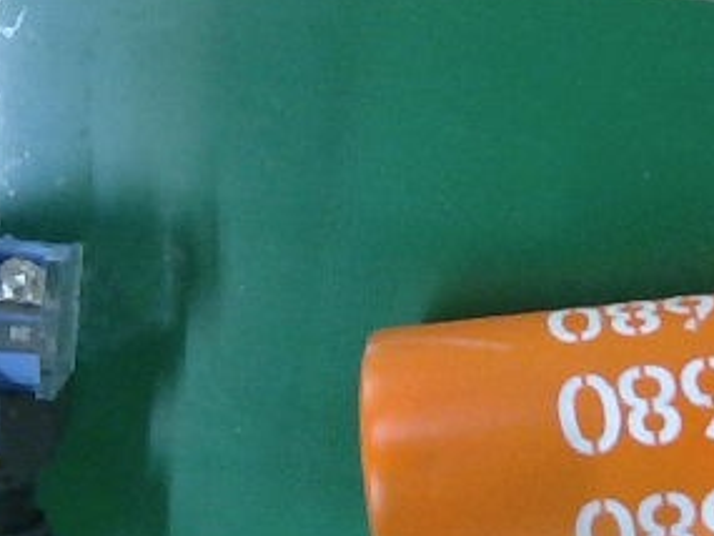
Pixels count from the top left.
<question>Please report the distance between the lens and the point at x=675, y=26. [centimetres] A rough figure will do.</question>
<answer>Approximately 19 centimeters.</answer>
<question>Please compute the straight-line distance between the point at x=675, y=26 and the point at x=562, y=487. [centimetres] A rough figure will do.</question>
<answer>Approximately 8 centimeters.</answer>
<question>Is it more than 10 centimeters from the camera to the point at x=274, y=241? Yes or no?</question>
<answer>Yes.</answer>
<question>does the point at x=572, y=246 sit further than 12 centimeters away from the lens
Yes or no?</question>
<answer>Yes.</answer>
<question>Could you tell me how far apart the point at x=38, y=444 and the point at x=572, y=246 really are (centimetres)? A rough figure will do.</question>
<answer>Approximately 10 centimeters.</answer>
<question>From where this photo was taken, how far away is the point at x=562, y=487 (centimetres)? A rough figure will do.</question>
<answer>Approximately 18 centimeters.</answer>
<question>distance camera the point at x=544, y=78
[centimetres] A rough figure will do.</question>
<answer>Approximately 20 centimeters.</answer>
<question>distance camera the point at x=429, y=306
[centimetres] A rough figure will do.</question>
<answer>Approximately 21 centimeters.</answer>
